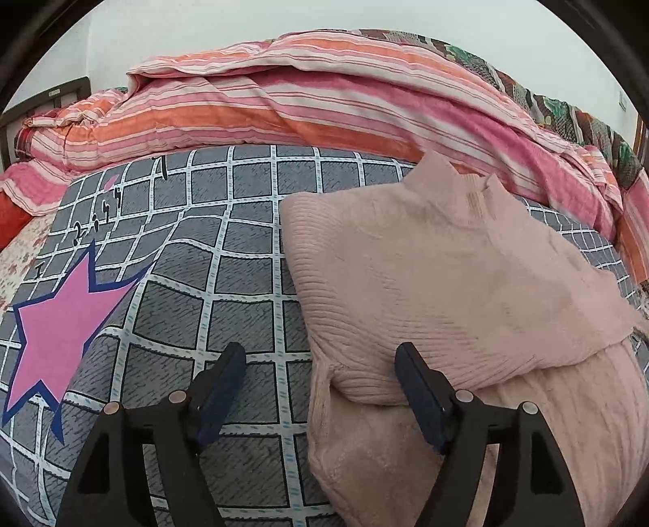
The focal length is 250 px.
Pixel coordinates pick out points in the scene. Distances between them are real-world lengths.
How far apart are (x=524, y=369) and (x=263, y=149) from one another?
0.274 meters

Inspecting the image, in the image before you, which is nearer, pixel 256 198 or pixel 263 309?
pixel 263 309

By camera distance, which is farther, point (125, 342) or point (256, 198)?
point (256, 198)

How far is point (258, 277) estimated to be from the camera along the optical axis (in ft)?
0.511

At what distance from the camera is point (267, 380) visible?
10.7 cm

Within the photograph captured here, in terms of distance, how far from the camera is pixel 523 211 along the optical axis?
0.233 metres

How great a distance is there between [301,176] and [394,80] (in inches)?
7.44

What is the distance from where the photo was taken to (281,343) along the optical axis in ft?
0.408

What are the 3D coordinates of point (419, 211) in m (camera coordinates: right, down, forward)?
(0.091, -0.065, 0.211)

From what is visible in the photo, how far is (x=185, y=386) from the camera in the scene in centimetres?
9.8

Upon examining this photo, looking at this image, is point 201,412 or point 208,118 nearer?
point 201,412

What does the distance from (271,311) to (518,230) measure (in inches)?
10.94

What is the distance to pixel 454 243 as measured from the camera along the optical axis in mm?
192

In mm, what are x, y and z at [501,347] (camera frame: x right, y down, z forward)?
(105, 38, 115)

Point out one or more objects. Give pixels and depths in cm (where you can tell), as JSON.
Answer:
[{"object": "grey checked bedspread", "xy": [227, 284], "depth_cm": 14.7}, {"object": "pale pink knit sweater", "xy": [438, 284], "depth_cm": 15.2}, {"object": "pink star", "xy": [61, 312]}]

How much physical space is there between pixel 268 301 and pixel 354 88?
0.282 m

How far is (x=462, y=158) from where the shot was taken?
0.280m

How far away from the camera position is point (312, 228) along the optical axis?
0.506 ft
